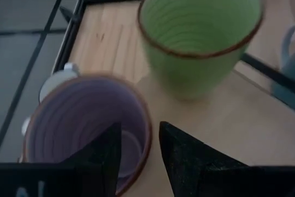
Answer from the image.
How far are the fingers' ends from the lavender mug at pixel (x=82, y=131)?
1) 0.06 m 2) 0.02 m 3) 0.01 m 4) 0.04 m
1
